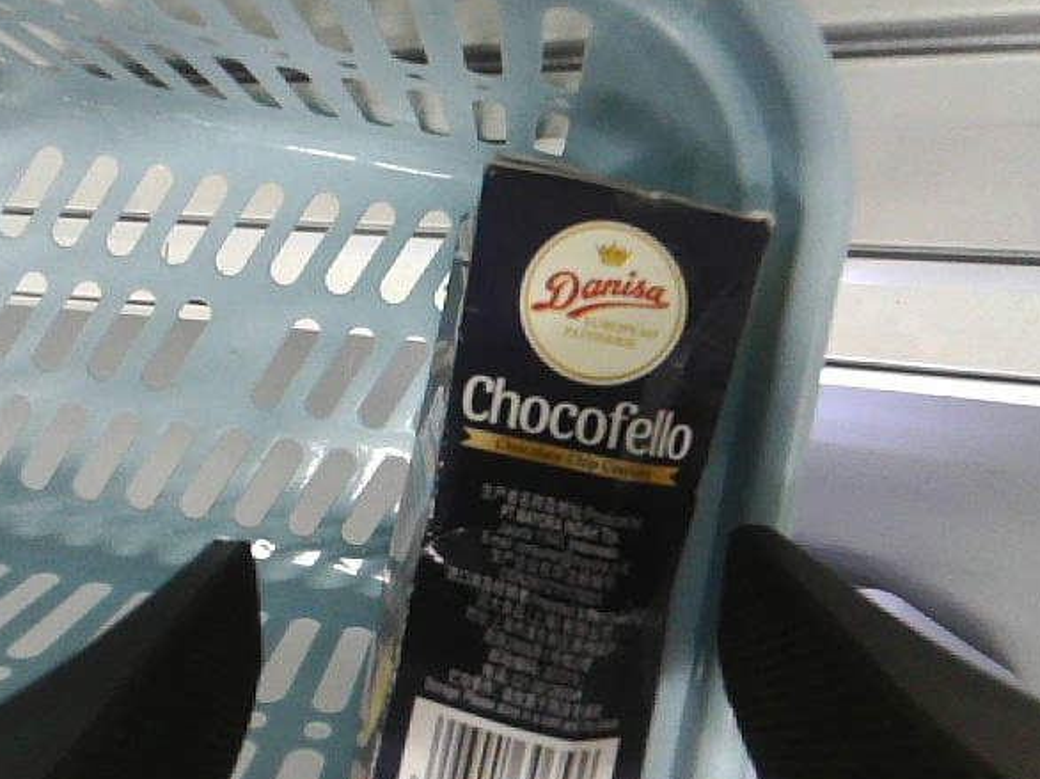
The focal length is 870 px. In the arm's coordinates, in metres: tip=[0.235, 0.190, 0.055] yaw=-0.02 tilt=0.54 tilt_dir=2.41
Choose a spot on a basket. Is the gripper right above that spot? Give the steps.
Basket: pixel (196, 194)
Spot straight below the gripper: (501, 583)
Gap right in the picture ≈ -0.148 m
Gap up in the picture ≈ 0.080 m
Picture right, in the arm's axes = (cos(yaw), sin(yaw)) = (cos(-0.02), sin(-0.02)) = (1.000, -0.020)
Picture up, in the arm's axes = (-sin(yaw), cos(yaw)) = (0.020, 1.000)
Move = gap right × picture right + gap up × picture up = -0.148 × (1.000, -0.020) + 0.080 × (0.020, 1.000) = (-0.146, 0.083) m
Goal = tip + move = (0.235, 0.190) + (-0.146, 0.083) = (0.089, 0.273) m
Distance to move = √((-0.146)² + 0.083²) = 0.168 m
Lined up (within 0.02 m)? 0.168 ≥ 0.02, so no
